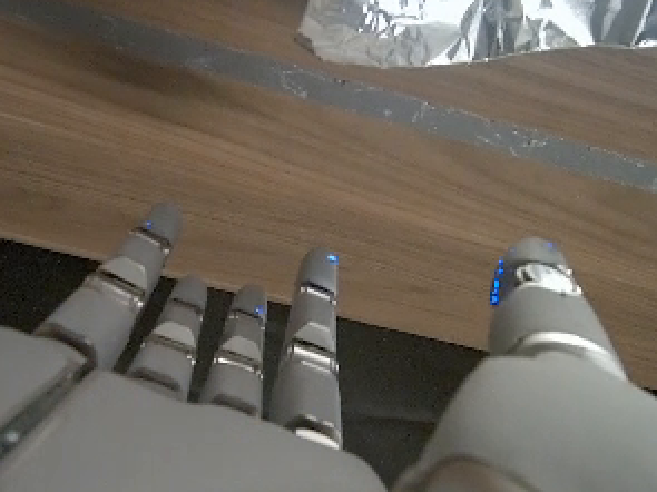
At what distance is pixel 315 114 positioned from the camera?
275 millimetres

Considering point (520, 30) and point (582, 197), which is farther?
point (582, 197)

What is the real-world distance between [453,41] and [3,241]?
0.429 metres

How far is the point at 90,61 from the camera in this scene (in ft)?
0.830

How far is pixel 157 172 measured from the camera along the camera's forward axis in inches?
12.73

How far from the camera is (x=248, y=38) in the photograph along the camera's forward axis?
23.9 centimetres

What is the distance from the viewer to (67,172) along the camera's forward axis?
0.330 metres

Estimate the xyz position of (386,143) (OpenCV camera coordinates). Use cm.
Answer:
(3.0, -5.2, 29.1)

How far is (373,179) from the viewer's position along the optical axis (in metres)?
0.316

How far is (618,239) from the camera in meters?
0.352

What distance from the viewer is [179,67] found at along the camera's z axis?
0.829 ft

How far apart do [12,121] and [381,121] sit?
225mm

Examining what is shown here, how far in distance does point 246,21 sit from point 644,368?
0.503 meters

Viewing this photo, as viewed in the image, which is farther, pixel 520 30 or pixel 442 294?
pixel 442 294

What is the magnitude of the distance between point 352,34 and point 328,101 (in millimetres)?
71

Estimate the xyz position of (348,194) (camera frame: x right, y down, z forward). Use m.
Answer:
(0.011, -0.030, 0.330)

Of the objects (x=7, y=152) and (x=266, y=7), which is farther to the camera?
(x=7, y=152)

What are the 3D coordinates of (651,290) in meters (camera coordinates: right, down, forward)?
(0.237, 0.033, 0.402)

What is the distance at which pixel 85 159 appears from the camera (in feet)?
1.045

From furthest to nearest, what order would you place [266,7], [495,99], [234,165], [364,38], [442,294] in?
[442,294], [234,165], [495,99], [266,7], [364,38]

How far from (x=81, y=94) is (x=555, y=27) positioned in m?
0.234

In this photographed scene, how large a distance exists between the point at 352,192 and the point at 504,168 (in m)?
0.088

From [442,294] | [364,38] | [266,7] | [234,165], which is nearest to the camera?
[364,38]
